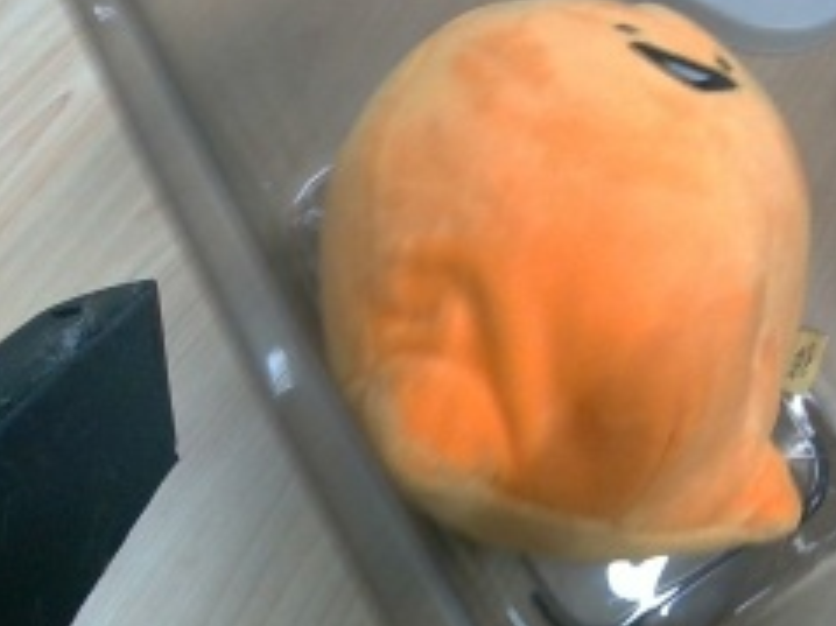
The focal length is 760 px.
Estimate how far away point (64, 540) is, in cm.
7.3
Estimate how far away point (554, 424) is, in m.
0.149
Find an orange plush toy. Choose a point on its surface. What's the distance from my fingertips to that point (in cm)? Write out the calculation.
Where the fingertips would meet: at (515, 341), depth ≈ 11.4 cm
Orange plush toy: at (568, 253), depth ≈ 14.7 cm
Ahead = object depth − fingertip depth = 14.7 − 11.4 = 3.3 cm
Right of the fingertips ≈ 1.3 cm
Down from the fingertips ≈ -1.5 cm
Total distance = √(ahead² + right² + down²) = √(3.3² + 1.3² + (-1.5)²) = 3.9 cm
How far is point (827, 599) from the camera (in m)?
0.227
